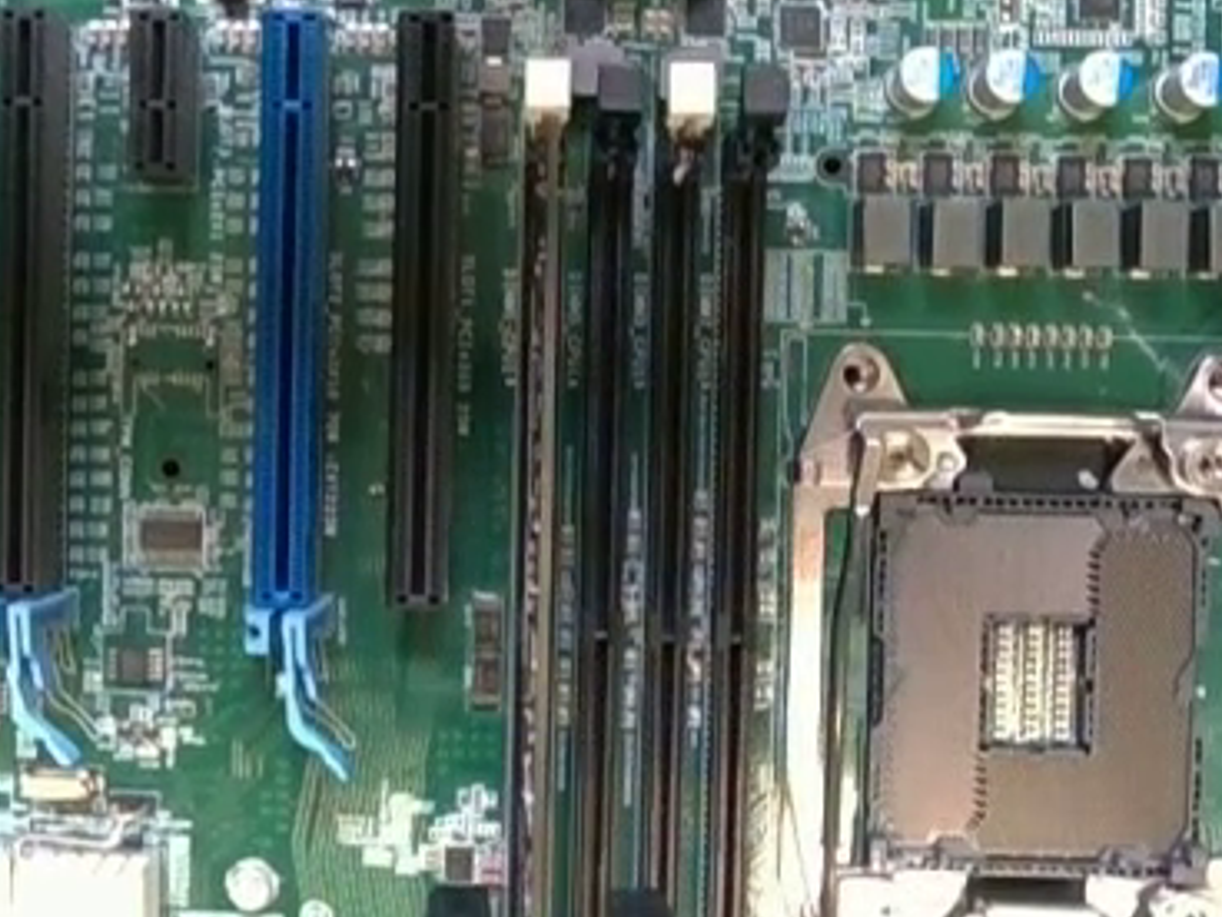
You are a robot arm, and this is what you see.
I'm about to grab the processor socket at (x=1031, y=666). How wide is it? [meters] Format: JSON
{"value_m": 0.049}
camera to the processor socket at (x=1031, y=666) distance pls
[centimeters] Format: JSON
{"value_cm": 20.2}
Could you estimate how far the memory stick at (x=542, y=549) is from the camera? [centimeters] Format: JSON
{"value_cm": 20.3}
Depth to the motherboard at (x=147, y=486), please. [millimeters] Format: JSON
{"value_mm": 208}
